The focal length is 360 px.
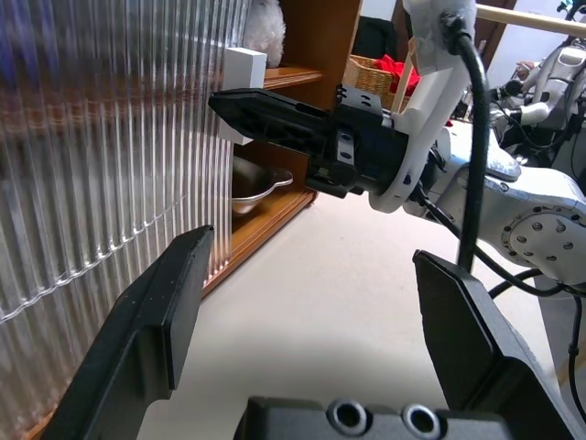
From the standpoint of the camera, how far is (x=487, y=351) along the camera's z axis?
0.071 m

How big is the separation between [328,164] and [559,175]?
16.5cm

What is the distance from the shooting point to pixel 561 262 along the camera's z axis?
23.4cm

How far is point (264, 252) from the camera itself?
1.287 feet

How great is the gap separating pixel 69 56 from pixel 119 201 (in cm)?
7.0

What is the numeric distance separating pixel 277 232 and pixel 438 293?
0.340 m

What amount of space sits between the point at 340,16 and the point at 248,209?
22.7cm

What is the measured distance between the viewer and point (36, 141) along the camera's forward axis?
0.428 ft

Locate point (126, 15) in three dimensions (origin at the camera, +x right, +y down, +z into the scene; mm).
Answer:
(-68, -84, 145)

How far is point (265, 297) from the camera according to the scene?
0.333 metres

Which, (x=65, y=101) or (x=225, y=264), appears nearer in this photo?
(x=65, y=101)

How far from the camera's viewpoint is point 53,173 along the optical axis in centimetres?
14.1

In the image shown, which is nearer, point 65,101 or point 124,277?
point 65,101

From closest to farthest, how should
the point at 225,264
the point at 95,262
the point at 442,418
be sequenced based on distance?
the point at 442,418 → the point at 95,262 → the point at 225,264

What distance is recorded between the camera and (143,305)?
0.233 feet

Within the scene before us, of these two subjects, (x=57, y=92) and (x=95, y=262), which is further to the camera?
(x=95, y=262)

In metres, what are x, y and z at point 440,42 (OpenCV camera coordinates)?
(0.074, -0.089, 0.178)

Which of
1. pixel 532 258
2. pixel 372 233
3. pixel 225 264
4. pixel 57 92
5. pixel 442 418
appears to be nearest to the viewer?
pixel 442 418

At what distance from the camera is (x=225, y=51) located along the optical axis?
8.31 inches

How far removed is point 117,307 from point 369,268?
35.0 cm

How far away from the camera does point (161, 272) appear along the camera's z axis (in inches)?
3.12

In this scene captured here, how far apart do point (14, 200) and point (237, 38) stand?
0.154 m

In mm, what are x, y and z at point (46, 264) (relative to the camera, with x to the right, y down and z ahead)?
(-105, 18, 151)
